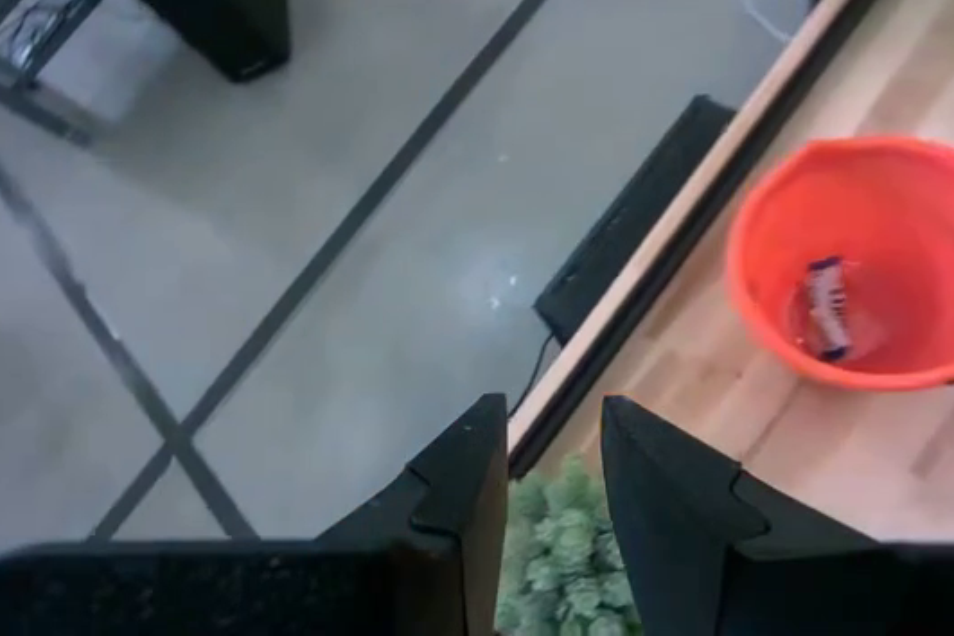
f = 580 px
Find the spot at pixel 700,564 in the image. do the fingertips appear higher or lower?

In the image, the fingertips appear higher than the spot at pixel 700,564.

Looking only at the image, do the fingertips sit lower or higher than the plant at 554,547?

The fingertips are higher in the image.

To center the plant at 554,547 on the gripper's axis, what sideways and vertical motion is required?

You'd move 0.022 m to the right and 0.206 m down.

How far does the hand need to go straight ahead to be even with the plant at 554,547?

I'd say 0.200 m.

